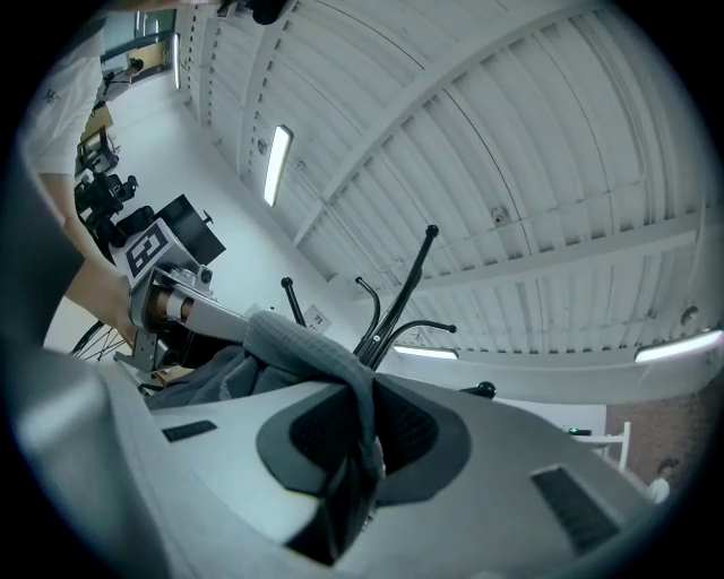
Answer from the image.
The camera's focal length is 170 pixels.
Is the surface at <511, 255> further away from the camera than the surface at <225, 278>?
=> No.
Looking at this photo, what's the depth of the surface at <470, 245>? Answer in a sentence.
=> The camera sees the surface at <470, 245> at a depth of 138 cm.
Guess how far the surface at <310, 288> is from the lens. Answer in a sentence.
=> Seen from the camera, the surface at <310, 288> lies at a depth of 299 cm.
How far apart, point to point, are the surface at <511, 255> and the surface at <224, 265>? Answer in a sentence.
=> As the crow flies, the surface at <511, 255> to the surface at <224, 265> is 362 cm.
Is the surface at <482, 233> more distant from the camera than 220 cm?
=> No.
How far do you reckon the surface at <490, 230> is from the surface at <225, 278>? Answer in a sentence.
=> Measured in 3D, the distance from the surface at <490, 230> to the surface at <225, 278> is 337 cm.
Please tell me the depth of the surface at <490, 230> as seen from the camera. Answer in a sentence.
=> The surface at <490, 230> has a depth from the camera of 117 cm.
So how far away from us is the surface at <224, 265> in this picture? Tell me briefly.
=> The camera depth at the surface at <224, 265> is 225 cm.
